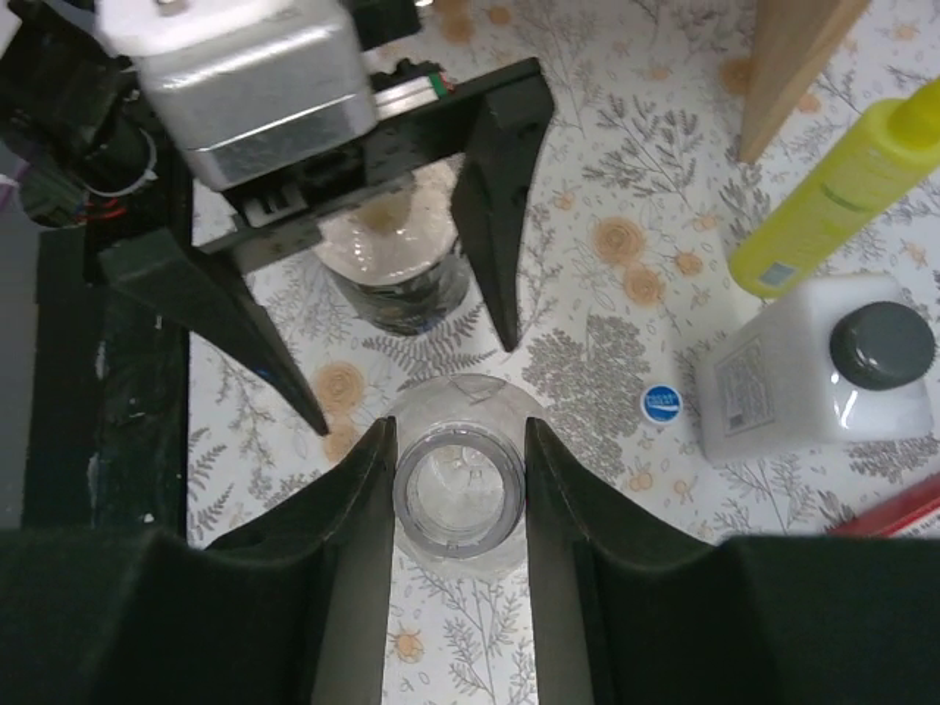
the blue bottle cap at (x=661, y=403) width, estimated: 1.1 in
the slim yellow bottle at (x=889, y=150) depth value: 10.3 in
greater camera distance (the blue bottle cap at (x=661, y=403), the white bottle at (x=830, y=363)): The blue bottle cap
